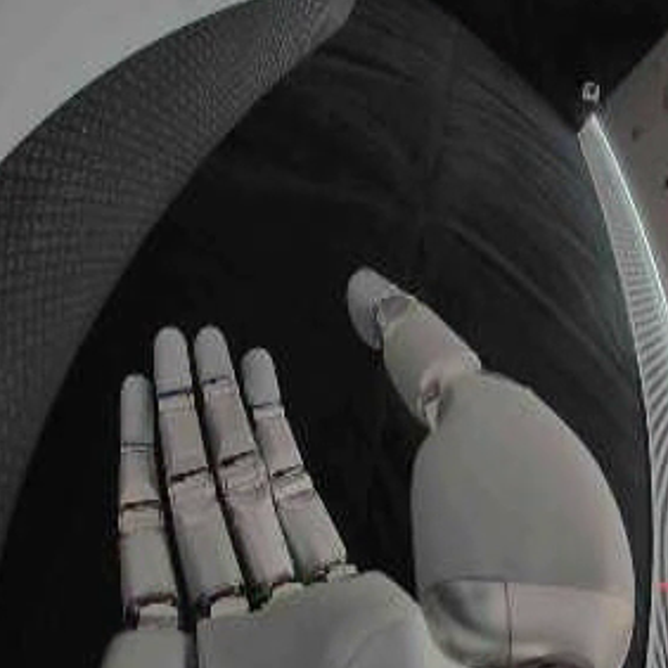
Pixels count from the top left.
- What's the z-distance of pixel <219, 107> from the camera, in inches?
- 11.8 inches.
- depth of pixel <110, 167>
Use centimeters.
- 18.3 centimeters.
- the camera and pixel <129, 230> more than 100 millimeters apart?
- Yes.
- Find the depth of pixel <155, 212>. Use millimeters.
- 272 millimeters.
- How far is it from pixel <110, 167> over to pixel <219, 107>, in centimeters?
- 15.4 centimeters.
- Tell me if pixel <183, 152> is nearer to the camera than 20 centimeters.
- No.
